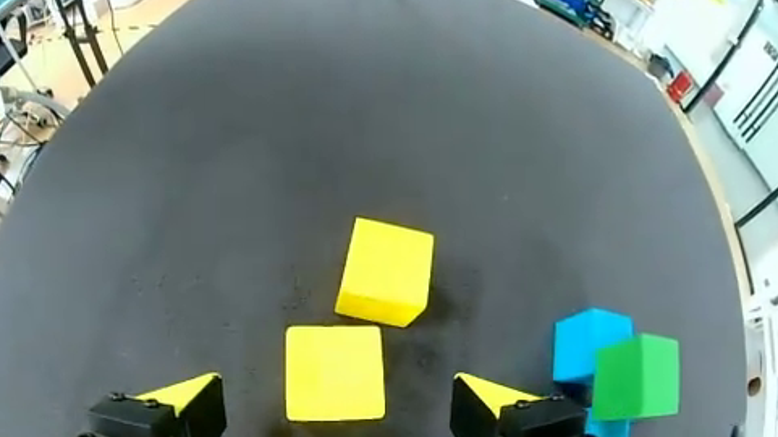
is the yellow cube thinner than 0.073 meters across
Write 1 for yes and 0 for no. 1
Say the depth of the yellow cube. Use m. 0.100 meters.
